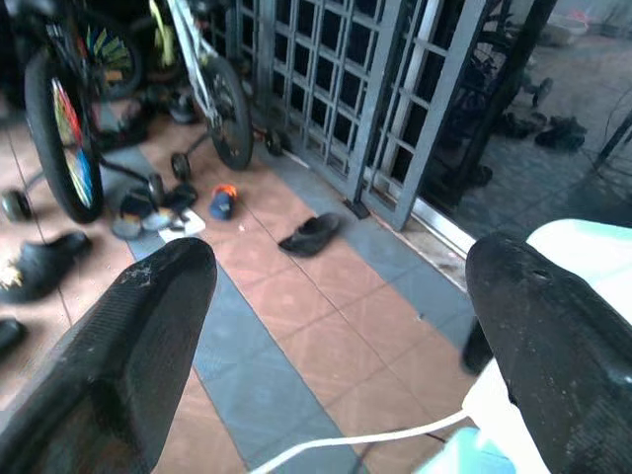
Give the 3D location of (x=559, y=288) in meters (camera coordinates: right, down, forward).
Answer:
(0.043, 0.009, 0.070)

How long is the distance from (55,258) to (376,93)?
0.96m

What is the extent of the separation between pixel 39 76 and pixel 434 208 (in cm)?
113.1

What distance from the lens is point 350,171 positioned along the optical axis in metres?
1.32

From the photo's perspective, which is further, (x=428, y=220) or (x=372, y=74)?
(x=428, y=220)

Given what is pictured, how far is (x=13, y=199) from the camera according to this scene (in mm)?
1080

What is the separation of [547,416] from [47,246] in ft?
3.89

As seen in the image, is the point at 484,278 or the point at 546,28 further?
the point at 546,28

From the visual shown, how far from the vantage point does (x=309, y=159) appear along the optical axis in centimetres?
147.7

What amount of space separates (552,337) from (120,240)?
122.9 centimetres

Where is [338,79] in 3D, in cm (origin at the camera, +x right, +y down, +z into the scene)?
(6.0, -49.4, 125.5)

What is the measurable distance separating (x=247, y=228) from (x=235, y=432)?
603mm

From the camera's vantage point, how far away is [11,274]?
940 mm

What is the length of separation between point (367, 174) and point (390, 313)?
497 millimetres

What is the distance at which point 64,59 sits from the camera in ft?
3.62

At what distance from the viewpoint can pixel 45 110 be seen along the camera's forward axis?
90.3cm

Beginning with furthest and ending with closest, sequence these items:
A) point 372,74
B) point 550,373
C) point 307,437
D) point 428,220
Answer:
point 428,220
point 372,74
point 307,437
point 550,373

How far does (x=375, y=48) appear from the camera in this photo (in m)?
1.08

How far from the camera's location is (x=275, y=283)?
1093mm

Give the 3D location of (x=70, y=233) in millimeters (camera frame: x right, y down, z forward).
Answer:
(-681, -6, 1082)

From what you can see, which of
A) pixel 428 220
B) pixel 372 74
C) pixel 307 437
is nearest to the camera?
pixel 307 437

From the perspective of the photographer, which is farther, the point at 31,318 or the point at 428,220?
the point at 428,220

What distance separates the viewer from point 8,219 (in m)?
1.13
